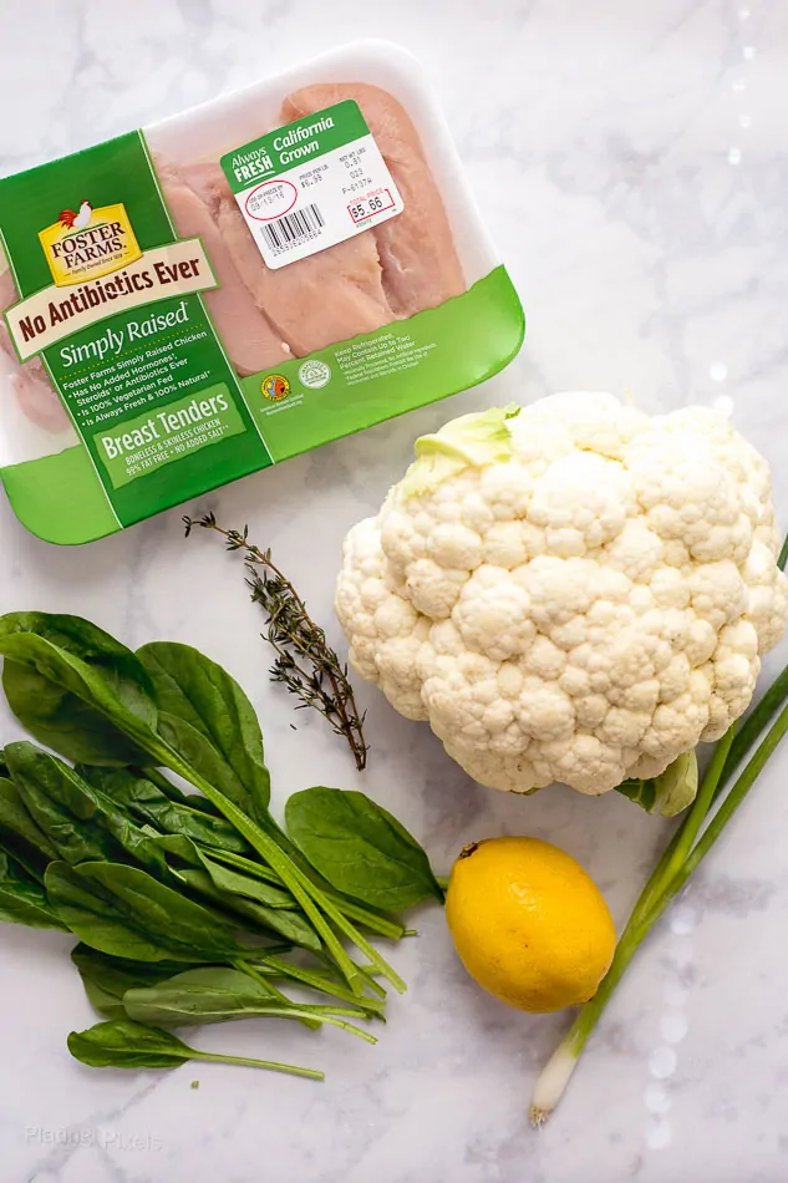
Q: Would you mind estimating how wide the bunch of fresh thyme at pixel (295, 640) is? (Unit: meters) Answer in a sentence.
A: A gripper closing on the bunch of fresh thyme at pixel (295, 640) needs an opening of about 0.028 meters.
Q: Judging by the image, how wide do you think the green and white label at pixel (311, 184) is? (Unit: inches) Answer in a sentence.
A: The green and white label at pixel (311, 184) has a width of 2.4 inches.
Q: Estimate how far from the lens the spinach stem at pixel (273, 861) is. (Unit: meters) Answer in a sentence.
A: The camera sees the spinach stem at pixel (273, 861) at a depth of 0.586 meters.
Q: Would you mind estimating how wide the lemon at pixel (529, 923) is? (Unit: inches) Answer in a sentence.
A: The estimated width of the lemon at pixel (529, 923) is 2.4 inches.
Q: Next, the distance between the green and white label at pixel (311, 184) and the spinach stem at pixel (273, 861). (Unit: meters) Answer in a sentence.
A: A string stretched from the green and white label at pixel (311, 184) to the spinach stem at pixel (273, 861) would measure 0.275 meters.
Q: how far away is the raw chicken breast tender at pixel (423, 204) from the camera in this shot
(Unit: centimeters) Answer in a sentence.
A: Along the camera's viewing axis, the raw chicken breast tender at pixel (423, 204) is 58.0 centimeters out.
